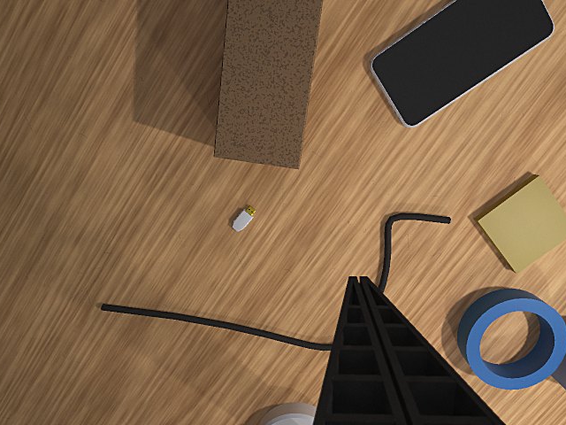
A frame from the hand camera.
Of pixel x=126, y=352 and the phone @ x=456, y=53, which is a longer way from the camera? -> pixel x=126, y=352
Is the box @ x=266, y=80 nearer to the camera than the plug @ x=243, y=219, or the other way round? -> the box
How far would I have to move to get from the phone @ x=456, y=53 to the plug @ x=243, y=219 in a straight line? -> 0.251m
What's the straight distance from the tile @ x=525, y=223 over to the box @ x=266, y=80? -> 0.283m
